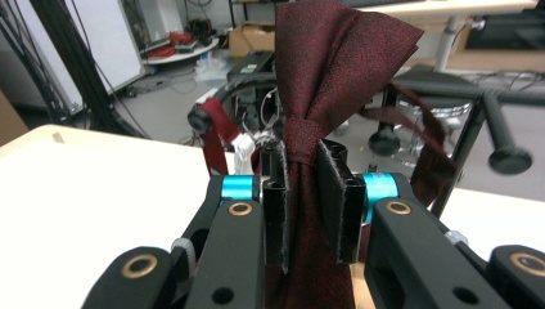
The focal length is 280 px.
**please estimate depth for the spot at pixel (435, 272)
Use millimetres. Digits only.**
49

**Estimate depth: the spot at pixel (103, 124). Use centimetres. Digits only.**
133.3

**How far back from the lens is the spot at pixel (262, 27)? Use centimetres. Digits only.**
252.5

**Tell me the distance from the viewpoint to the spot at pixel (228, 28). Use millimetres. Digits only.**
2992

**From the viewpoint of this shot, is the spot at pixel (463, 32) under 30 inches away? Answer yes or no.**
no

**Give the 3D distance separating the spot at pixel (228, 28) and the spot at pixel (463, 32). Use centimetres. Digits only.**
215.4

